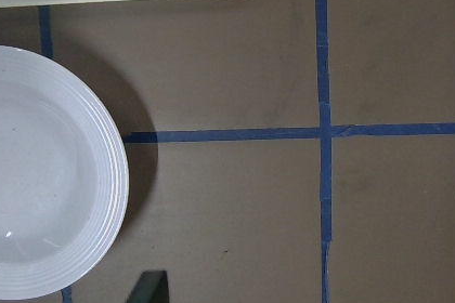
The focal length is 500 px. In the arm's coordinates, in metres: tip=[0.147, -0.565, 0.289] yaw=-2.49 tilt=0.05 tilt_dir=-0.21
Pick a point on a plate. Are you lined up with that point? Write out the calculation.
Plate: at (30, 162)
Where the gripper would land: (306, 144)
Offset right in the picture ≈ -0.248 m
Offset up in the picture ≈ -0.013 m
Picture right, in the arm's axes = (cos(yaw), sin(yaw)) = (cos(-2.49), sin(-2.49)) = (-0.795, -0.606)
Picture up, in the arm's axes = (-sin(yaw), cos(yaw)) = (0.606, -0.795)
Move = offset right · picture right + offset up · picture up = -0.248 · (-0.795, -0.606) + (-0.013) · (0.606, -0.795) = (0.189, 0.161) m
New position = tip + move = (0.147, -0.565) + (0.189, 0.161) = (0.336, -0.404) m
Length of the move = √(0.189² + 0.161²) = 0.248 m
Lined up (within 0.02 m)? 0.248 ≥ 0.02, so no
